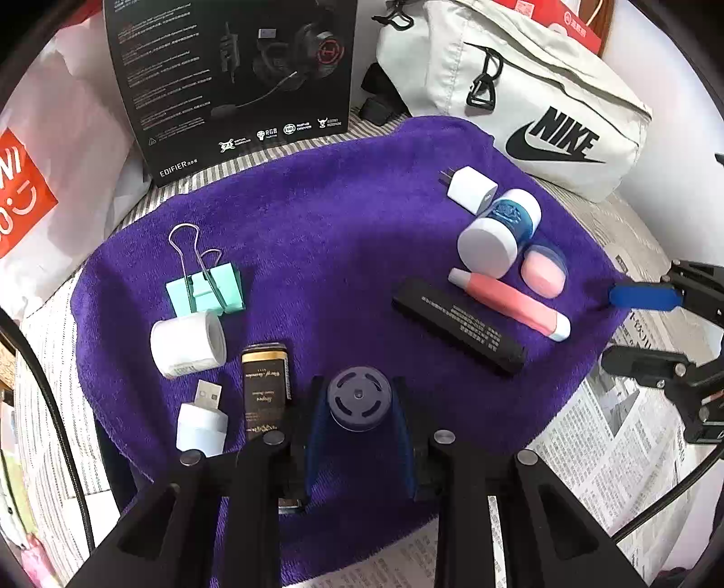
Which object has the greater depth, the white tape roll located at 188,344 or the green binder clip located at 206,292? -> the green binder clip
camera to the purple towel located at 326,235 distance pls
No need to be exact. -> about 17 centimeters
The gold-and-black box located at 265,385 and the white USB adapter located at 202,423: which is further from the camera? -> the gold-and-black box
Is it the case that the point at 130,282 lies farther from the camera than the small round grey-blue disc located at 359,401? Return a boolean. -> true
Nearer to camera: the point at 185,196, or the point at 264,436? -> the point at 264,436
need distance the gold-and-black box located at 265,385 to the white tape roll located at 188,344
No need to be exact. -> about 4 centimeters
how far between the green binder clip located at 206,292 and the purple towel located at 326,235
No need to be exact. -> about 8 centimeters
